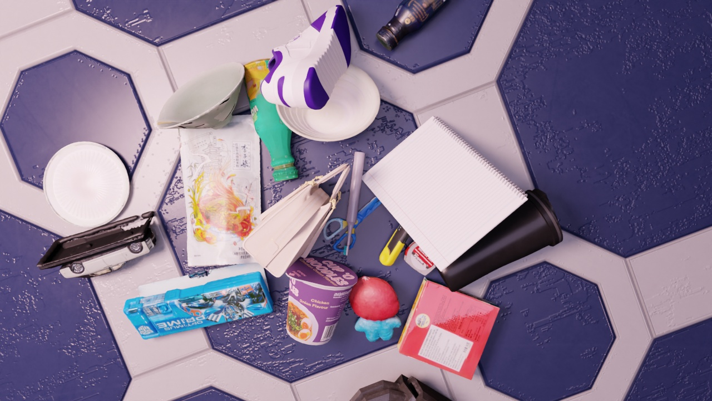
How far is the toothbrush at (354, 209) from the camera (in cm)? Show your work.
Opposite edges: (359, 151), (347, 254)
Actual size parallel to the image plane ≈ 18.7 cm
Size in the image = √((359 - 347)² + (254 - 151)²) = 104 px
Focal length ≈ 510 px
Distance = focal length · actual size / size in the image = 510 · 18.7 / 104 = 91.7 cm
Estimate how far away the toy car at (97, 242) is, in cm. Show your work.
Opposite edges: (37, 267), (153, 231)
Actual size parallel to the image plane ≈ 21.7 cm
Size in the image = √((153 - 37)² + (267 - 231)²) = 121 px
Distance = focal length · actual size / size in the image = 510 · 21.7 / 121 = 91.5 cm
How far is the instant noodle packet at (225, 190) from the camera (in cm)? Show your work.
Opposite edges: (234, 115), (243, 263)
Actual size parallel to the image plane ≈ 26.6 cm
Size in the image = √((243 - 234)² + (263 - 115)²) = 148 px
Distance = focal length · actual size / size in the image = 510 · 26.6 / 148 = 91.7 cm
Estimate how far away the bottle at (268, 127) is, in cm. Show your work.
Opposite edges: (251, 61), (289, 179)
Actual size parallel to the image plane ≈ 21.9 cm
Size in the image = √((289 - 251)² + (179 - 61)²) = 124 px
Distance = focal length · actual size / size in the image = 510 · 21.9 / 124 = 90.1 cm
